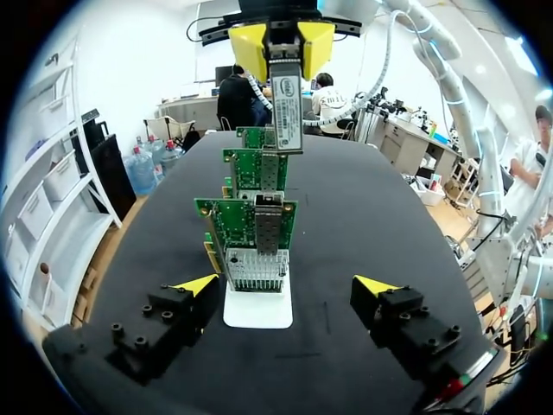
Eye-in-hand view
Q: Find the distance between point (319,322) and the camera. In m, please. Round it.
A: 0.2 m.
Q: In this photo, does point (175,201) lie less than 0.23 m from the point the shot was taken from?
A: Nope.
Q: If you measured straight from point (213,219) to point (175,201) with a ruler, what would you get in m? Round it.
A: 0.3 m.
Q: Find the depth of point (421,109). In m, please. Round it.
A: 1.9 m.
Q: I want to know how far point (364,80) is from point (426,120). In m, please. Round it.
A: 1.2 m.
Q: distance from camera to point (179,120) in m? Round it.
A: 2.6 m.
Q: Q: distance between point (421,109) and point (179,120) in m? Round it.
A: 4.1 m.
Q: Is point (426,120) less than 4.5 m from the camera?
A: Yep.
